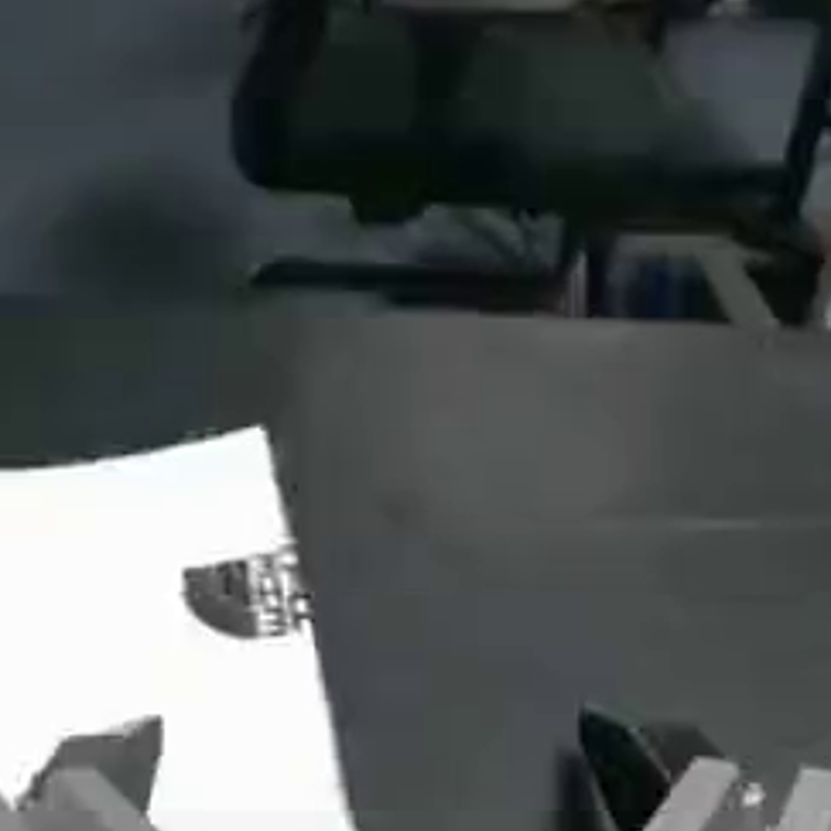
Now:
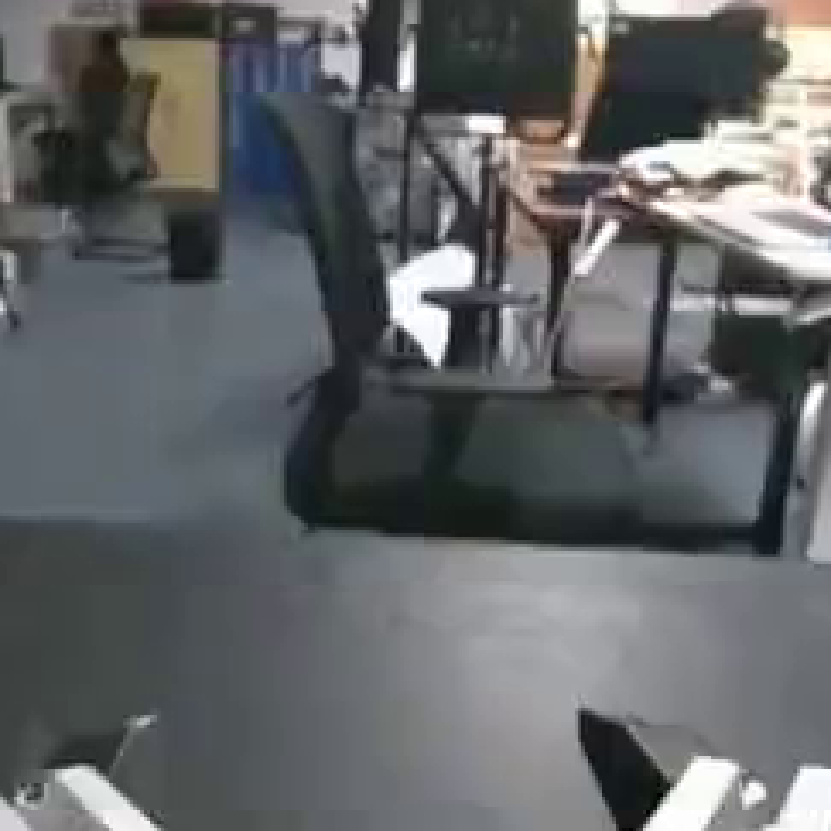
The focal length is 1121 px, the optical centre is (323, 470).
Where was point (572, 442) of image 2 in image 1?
[587, 80]
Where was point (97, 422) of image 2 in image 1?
[19, 54]
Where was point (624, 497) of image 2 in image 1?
[644, 150]
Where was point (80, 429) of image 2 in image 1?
[0, 63]
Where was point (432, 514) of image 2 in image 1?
[416, 176]
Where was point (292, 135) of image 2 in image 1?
out of view
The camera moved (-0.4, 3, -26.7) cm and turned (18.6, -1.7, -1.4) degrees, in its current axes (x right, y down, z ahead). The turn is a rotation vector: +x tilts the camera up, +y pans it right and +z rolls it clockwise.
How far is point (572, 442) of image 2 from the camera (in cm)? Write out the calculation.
Same point in image 1: (587, 80)
Lens distortion: small
Without the rotation = (587, 80) rotated by (-18.6, 1.7, 1.4) degrees = (612, 464)
Shift in x = 612 - 572 = 40 px
Pixels from centre = 612 - 323 = 289 px
Depth = (focal length × move right - pixels from centre × move ahead) / shift = (1121 × (-0.4) - 289 × (-26.7)) / 40 = (-448.4 - (-7716.3)) / 40 = 7267.9 / 40 = 181.7 cm
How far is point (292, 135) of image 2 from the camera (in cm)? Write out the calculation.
Same point in image 1: out of view, so can't triangulate
Estimated depth ≈ 159.5 cm
